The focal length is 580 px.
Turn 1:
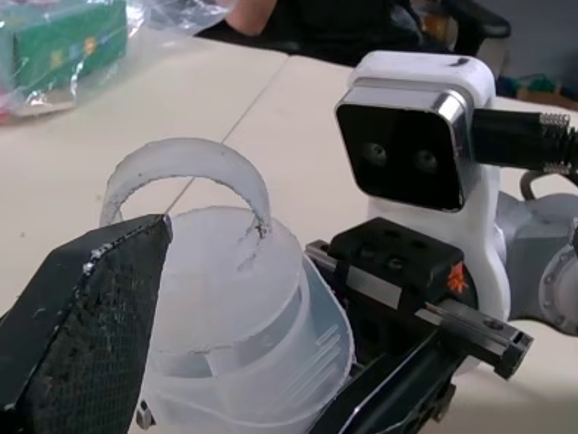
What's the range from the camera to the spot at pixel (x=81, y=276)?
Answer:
approximately 72 mm
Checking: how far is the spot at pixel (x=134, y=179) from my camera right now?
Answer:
approximately 130 mm
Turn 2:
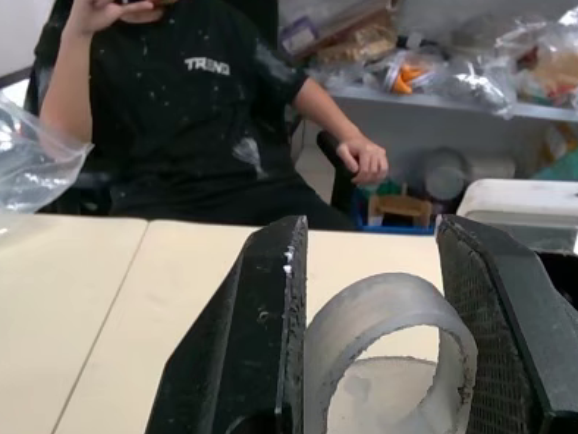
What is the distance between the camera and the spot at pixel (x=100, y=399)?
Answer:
approximately 388 mm
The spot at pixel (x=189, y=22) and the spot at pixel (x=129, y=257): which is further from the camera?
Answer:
the spot at pixel (x=189, y=22)
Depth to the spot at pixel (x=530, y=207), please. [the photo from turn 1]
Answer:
approximately 261 mm
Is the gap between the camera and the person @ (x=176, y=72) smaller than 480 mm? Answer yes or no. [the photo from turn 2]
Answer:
no
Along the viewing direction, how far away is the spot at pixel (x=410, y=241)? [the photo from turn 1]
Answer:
approximately 191 mm
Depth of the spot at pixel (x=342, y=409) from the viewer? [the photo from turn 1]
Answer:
approximately 146 mm
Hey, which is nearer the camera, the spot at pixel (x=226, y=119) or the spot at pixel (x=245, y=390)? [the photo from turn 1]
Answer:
the spot at pixel (x=245, y=390)
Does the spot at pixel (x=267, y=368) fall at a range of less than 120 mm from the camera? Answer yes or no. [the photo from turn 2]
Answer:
yes
